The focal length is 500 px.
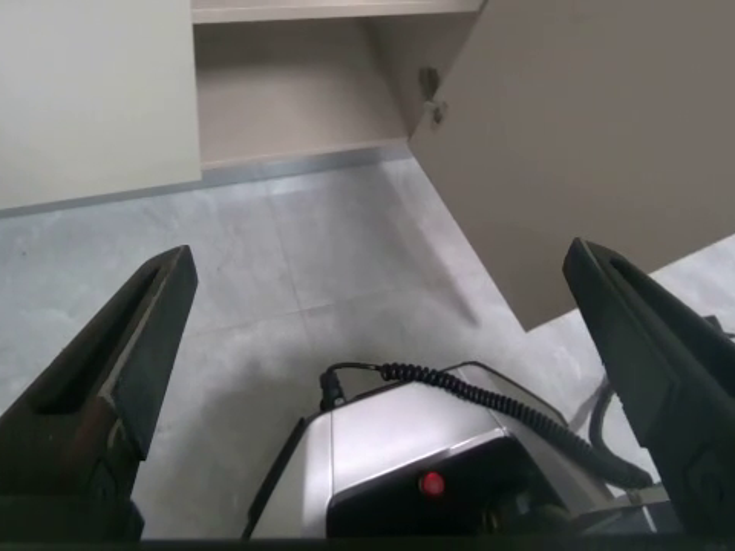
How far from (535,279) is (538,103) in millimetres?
225

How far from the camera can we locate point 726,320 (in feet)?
3.608

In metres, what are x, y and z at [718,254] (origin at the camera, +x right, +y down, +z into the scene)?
(0.803, -0.047, 1.176)

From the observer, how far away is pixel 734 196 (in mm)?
446

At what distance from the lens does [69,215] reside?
2.484ft

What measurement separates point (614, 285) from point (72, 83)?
0.549 m

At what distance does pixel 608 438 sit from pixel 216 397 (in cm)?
69.2

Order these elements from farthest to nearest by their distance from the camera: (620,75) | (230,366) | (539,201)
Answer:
(230,366), (539,201), (620,75)

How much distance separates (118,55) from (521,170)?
47.4cm

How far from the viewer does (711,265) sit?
115.7 centimetres

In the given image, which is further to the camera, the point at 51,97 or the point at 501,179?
the point at 501,179

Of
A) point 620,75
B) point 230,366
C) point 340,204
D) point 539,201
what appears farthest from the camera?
point 340,204

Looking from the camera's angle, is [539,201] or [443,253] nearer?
[539,201]

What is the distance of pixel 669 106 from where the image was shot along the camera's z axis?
1.533 feet

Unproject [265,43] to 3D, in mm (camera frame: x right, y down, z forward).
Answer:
(-164, -373, 805)

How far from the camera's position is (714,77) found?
0.429 metres

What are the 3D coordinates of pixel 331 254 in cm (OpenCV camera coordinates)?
(-6.3, -3.5, 87.8)

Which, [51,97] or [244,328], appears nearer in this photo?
[51,97]

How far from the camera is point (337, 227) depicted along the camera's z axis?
89.4cm

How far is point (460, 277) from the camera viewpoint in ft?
3.137

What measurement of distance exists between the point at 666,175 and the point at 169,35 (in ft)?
1.635

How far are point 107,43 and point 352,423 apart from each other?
455 mm

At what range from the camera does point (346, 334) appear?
2.765 feet
